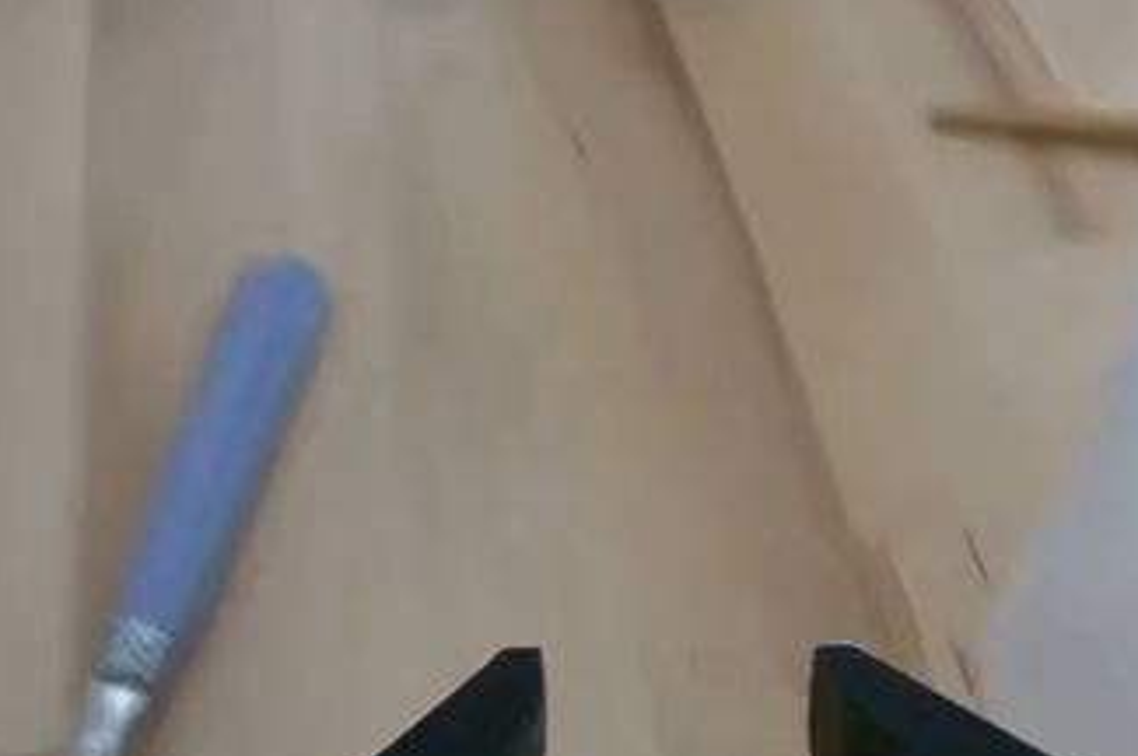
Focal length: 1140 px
1. If the two vertical halves of the frame changed places, would the lavender handle be found to the right of the centre line?
Yes
2. Would the lavender handle be cut away before the middle if you cropped the photo bit by bit from its left side?
Yes
